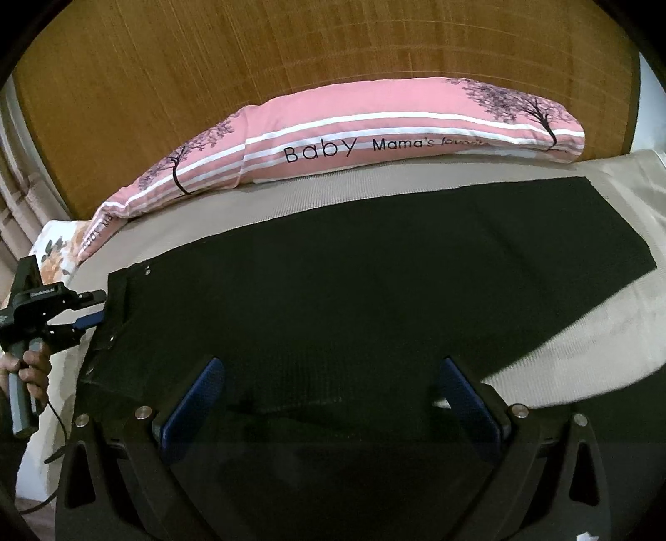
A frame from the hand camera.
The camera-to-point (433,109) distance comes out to 25.8 cm.
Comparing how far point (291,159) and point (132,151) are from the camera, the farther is point (132,151).
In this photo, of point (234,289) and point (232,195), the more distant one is point (232,195).
